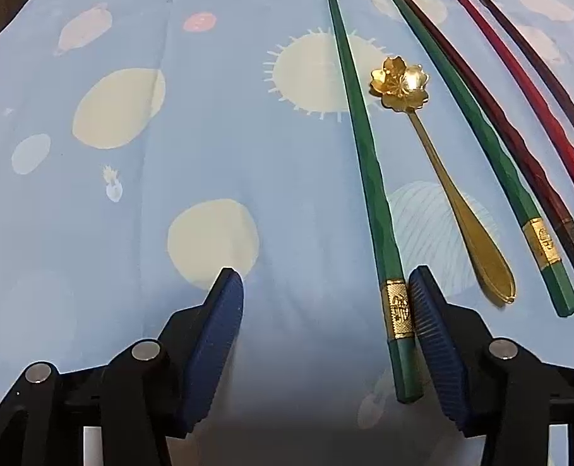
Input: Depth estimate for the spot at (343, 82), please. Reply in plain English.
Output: The spot at (343, 82) sits about 0.171 metres away.
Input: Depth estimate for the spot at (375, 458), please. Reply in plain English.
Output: The spot at (375, 458) sits about 0.101 metres away.
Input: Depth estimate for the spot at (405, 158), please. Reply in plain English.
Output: The spot at (405, 158) sits about 0.149 metres away.
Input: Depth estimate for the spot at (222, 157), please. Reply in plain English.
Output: The spot at (222, 157) sits about 0.153 metres away.
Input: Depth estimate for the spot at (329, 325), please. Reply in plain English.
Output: The spot at (329, 325) sits about 0.121 metres away.
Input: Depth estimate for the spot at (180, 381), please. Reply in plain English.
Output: The spot at (180, 381) sits about 0.073 metres away.
